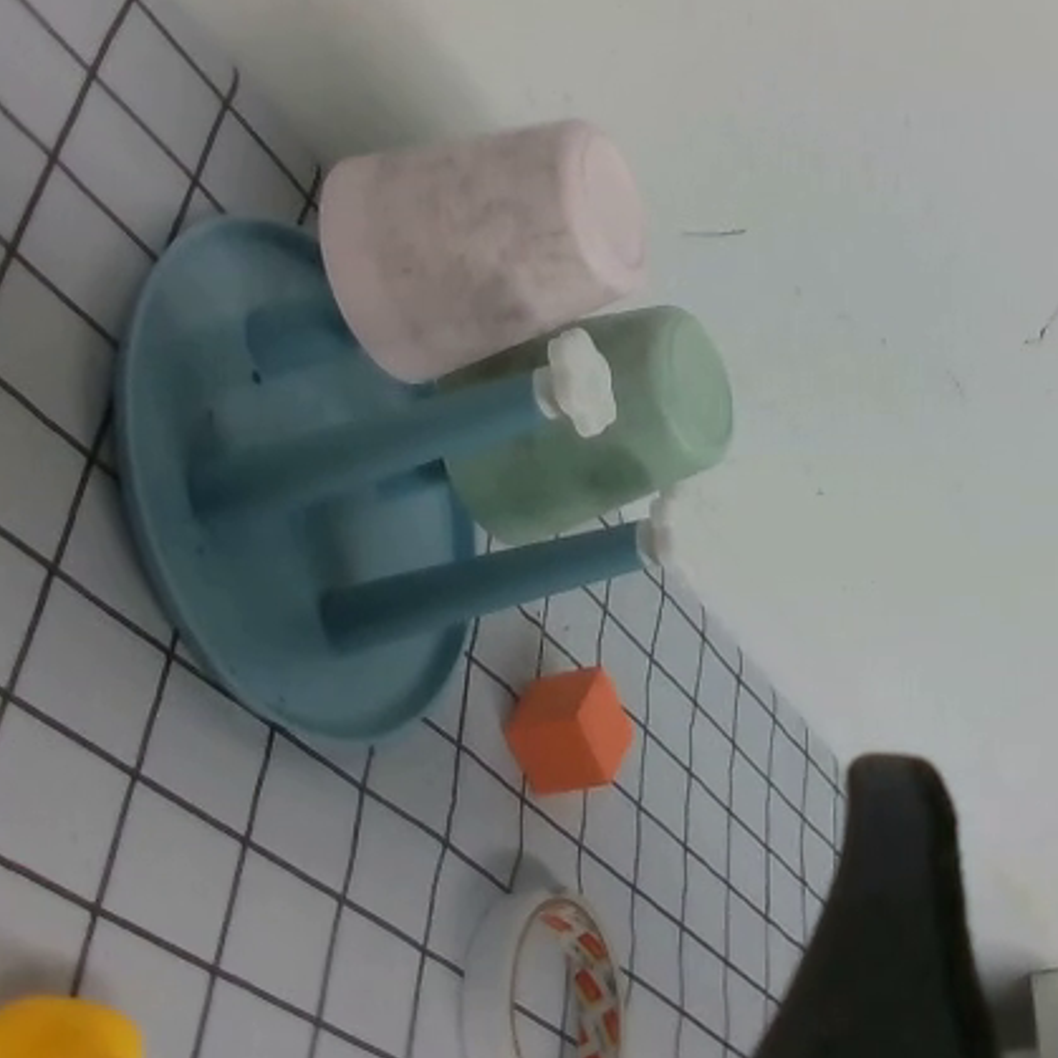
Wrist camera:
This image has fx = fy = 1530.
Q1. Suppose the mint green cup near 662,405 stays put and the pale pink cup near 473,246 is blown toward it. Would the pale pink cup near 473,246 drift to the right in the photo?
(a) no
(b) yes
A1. (b) yes

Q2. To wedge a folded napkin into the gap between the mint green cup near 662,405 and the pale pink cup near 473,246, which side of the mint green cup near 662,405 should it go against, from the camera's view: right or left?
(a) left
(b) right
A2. (a) left

